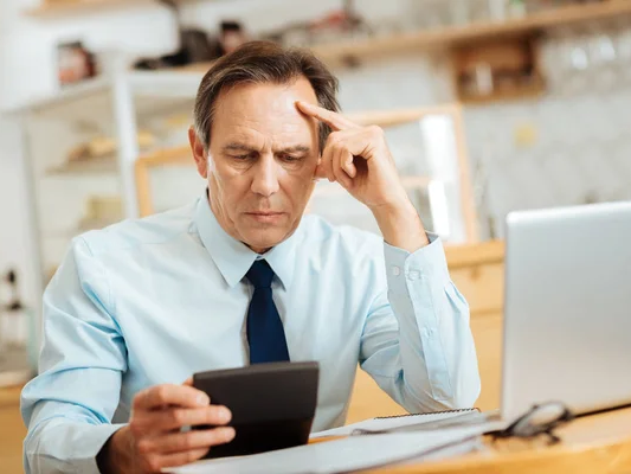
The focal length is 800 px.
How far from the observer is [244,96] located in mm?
1267

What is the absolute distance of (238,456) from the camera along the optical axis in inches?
32.6

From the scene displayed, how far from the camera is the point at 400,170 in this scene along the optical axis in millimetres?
2707

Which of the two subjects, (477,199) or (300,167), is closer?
(300,167)

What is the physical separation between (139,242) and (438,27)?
2.53 metres

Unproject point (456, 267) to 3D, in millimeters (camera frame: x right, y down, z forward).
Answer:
(378, 81, 2137)

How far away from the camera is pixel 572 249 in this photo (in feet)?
2.53

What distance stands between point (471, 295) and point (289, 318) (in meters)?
0.91

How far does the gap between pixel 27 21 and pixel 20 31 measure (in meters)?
0.06

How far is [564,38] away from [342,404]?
8.85 feet

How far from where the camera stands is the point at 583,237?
2.54 feet

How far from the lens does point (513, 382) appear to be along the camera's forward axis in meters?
0.77

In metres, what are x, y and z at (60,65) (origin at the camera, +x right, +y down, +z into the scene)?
(-1.16, -0.78, 3.63)

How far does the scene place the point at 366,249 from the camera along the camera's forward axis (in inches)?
57.5

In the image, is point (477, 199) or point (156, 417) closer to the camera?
point (156, 417)

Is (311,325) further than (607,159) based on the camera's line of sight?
No

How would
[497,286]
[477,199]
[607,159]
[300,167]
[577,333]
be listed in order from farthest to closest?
[607,159]
[477,199]
[497,286]
[300,167]
[577,333]

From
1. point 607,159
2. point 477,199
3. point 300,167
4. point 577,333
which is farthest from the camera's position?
point 607,159

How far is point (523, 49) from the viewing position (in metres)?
3.59

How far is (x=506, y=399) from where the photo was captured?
0.77 metres

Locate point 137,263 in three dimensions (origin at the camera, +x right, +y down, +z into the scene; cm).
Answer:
(-30, 4, 133)

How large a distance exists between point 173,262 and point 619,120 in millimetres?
2795

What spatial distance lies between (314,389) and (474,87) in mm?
3041
